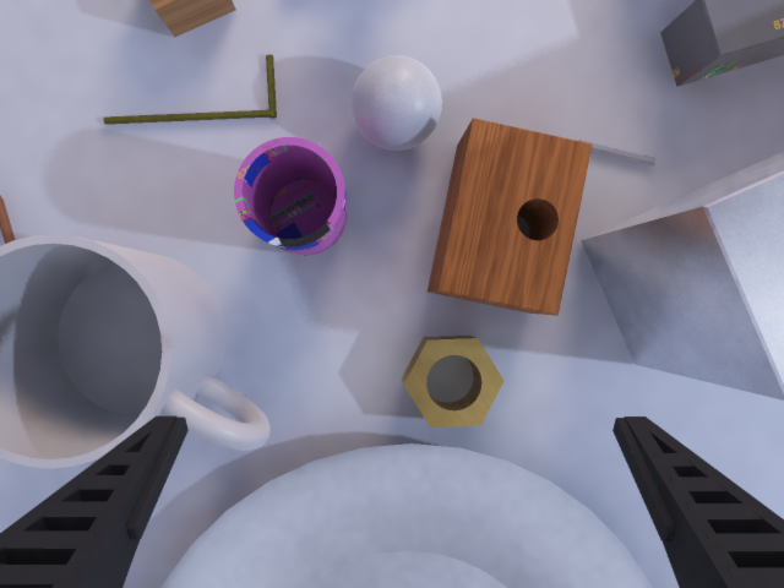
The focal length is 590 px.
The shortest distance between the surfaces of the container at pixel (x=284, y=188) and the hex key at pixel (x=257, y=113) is 1 inch.
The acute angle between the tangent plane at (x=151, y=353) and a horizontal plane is 0°.
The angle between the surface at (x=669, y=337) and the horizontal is 90°.
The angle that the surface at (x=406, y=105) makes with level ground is 22°.
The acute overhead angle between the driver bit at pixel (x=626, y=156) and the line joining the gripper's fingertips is 14°.
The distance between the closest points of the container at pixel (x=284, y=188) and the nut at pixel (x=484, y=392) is 2 inches.
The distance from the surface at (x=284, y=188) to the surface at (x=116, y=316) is 4 inches.
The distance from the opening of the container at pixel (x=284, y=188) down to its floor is 2 inches.
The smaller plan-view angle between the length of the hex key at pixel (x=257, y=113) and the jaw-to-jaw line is 3°.
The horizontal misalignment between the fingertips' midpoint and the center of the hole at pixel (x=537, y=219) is 3 inches.
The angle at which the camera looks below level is 88°.
